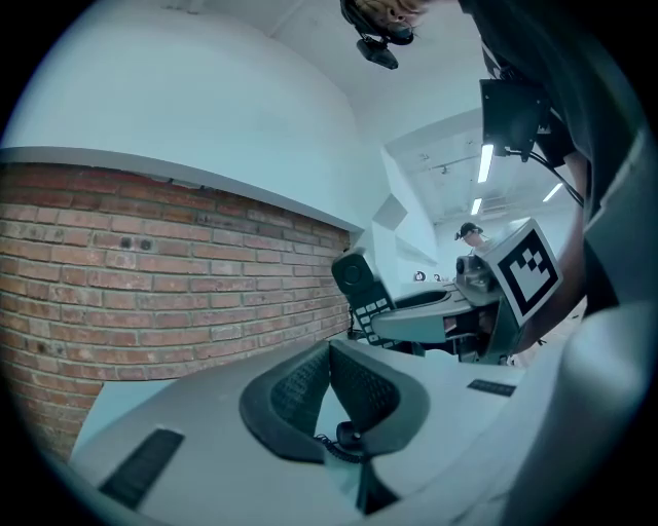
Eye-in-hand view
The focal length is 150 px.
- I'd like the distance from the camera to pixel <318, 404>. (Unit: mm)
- That's 82 millimetres.
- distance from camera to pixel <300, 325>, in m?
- 0.707 metres or so.
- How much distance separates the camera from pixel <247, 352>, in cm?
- Around 50.3 centimetres.
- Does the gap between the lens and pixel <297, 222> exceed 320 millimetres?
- Yes
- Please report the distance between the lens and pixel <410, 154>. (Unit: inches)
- It's 84.7 inches away.
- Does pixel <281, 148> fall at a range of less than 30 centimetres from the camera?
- No
